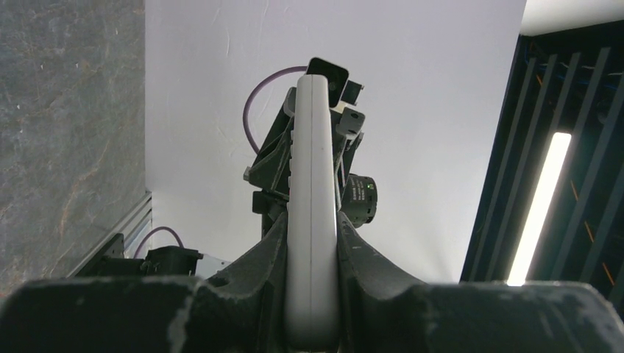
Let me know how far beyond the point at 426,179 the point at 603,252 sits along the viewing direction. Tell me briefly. Looks like 0.818 m.
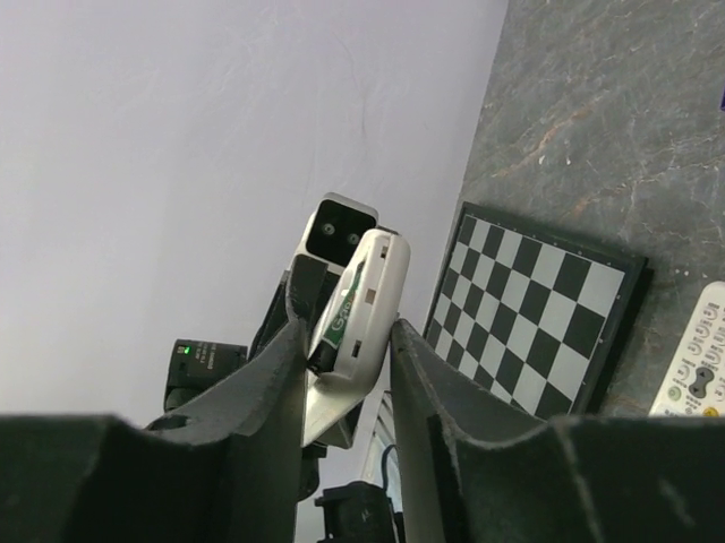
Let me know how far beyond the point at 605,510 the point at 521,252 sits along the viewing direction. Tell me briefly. Looks like 0.460 m.
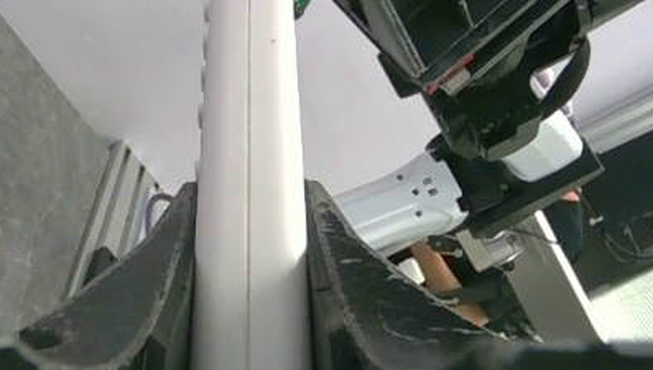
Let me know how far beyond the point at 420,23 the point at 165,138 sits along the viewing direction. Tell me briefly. Looks like 0.640 m.
